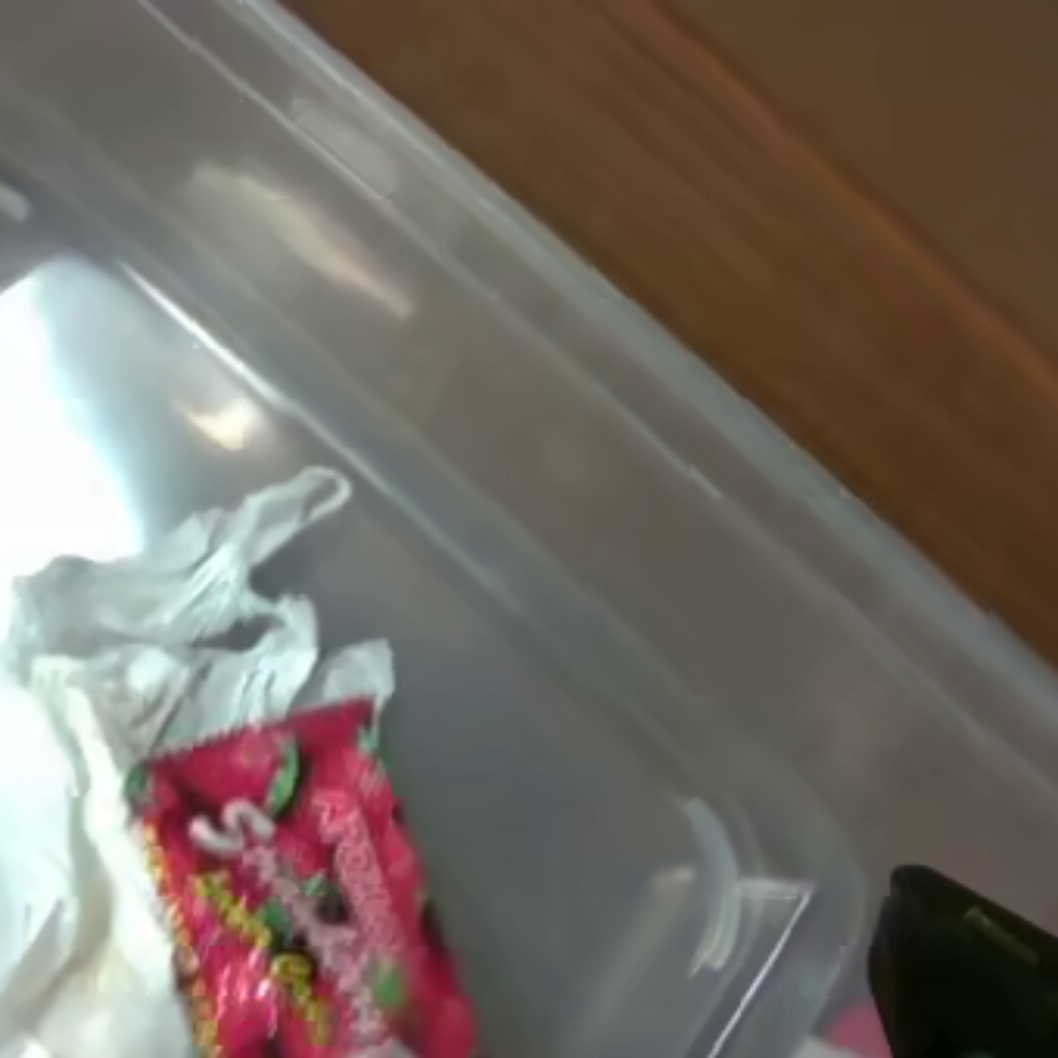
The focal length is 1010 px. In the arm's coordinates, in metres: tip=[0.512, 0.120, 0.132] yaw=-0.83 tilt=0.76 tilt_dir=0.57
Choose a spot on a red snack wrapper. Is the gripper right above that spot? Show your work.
Red snack wrapper: pixel (315, 907)
Spot straight below the gripper: (295, 893)
Gap right in the picture ≈ 0.004 m
Gap up in the picture ≈ -0.002 m
Picture right, in the arm's axes = (cos(yaw), sin(yaw)) = (cos(-0.83), sin(-0.83)) = (0.675, -0.738)
Picture up, in the arm's axes = (-sin(yaw), cos(yaw)) = (0.738, 0.675)
Move = gap right * picture right + gap up * picture up = 0.004 * (0.675, -0.738) + (-0.002) * (0.738, 0.675) = (0.001, -0.004) m
New position = tip + move = (0.512, 0.120) + (0.001, -0.004) = (0.513, 0.116) m
Length of the move = sqrt(0.001^2 + (-0.004)^2) = 0.004 m
Lined up (within 0.02 m)? 0.004 < 0.02, so yes
